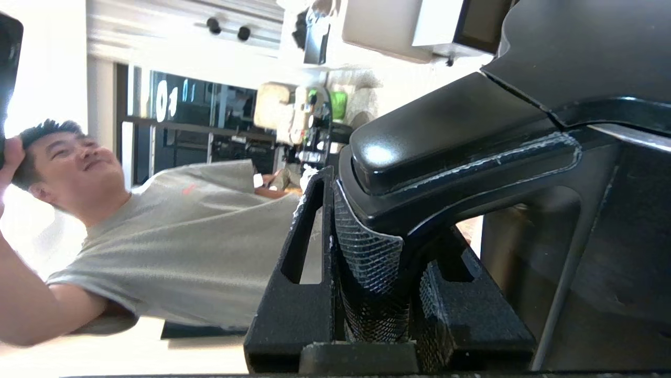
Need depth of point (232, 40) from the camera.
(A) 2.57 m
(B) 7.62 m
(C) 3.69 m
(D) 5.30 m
(C)

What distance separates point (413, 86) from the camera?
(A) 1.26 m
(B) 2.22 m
(B)

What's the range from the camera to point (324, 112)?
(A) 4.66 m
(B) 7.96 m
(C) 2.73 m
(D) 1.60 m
(C)

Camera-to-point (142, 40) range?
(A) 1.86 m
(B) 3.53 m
(B)

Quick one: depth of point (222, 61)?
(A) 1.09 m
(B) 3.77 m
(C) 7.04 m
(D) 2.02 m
(B)

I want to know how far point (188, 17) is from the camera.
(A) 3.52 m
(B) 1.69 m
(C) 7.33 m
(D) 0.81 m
(A)

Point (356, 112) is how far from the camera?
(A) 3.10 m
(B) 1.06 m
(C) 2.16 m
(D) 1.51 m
(A)

